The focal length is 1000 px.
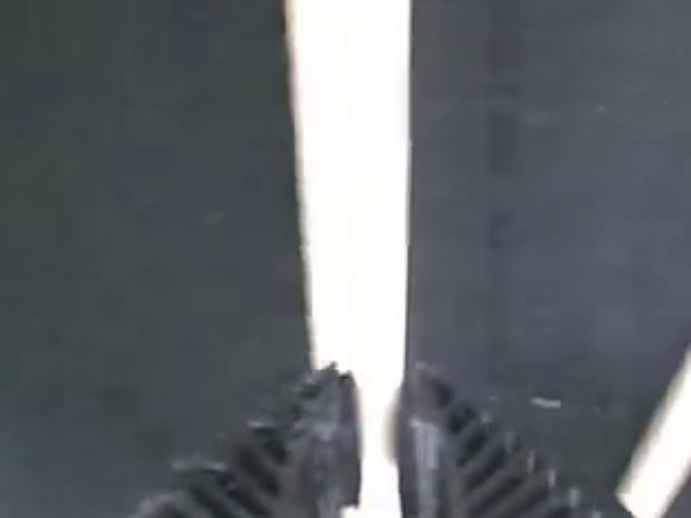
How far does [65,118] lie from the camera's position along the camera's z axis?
149 millimetres

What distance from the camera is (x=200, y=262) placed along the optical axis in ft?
0.510

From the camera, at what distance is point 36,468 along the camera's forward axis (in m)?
0.172

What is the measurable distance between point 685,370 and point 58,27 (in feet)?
0.349

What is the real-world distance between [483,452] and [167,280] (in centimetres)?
6.6

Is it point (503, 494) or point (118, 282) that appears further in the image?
point (118, 282)

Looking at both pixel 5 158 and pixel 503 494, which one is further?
pixel 5 158

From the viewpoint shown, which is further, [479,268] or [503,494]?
[479,268]

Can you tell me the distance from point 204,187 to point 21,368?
43 mm

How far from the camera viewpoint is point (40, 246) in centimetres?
15.6

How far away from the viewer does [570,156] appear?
14.4cm

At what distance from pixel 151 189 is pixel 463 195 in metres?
0.046

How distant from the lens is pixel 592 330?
6.09 inches

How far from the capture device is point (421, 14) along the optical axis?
138 mm

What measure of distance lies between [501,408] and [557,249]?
0.029 meters

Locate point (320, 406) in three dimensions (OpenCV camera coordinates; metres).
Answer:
(-0.003, 0.017, 0.117)

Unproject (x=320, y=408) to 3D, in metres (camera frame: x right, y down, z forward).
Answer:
(-0.003, 0.017, 0.117)

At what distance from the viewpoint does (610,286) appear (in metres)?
0.152

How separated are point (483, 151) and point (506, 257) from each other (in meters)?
0.017

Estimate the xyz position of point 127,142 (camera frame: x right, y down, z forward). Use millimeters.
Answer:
(-31, -17, 149)

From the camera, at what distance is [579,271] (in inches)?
5.95
